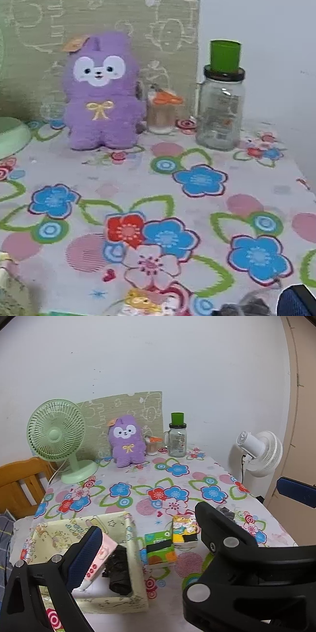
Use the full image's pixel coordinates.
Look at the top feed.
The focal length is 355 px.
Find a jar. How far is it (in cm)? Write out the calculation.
Position in the image: (221, 104)
Edges: (198, 106), (242, 110)
Apparent size = √((242 - 198)² + (110 - 106)²) = 44 px
Real size ≈ 7.7 cm
Distance from the camera = focal length × real size / apparent size = 355 × 7.7 / 44 = 62.1 cm
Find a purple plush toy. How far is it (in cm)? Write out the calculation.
Position in the image: (103, 92)
Edges: (65, 92), (137, 90)
Apparent size = √((137 - 65)² + (92 - 90)²) = 72 px
Real size ≈ 13.1 cm
Distance from the camera = focal length × real size / apparent size = 355 × 13.1 / 72 = 64.6 cm
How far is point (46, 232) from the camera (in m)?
0.45
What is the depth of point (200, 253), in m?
0.41
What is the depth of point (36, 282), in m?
0.38
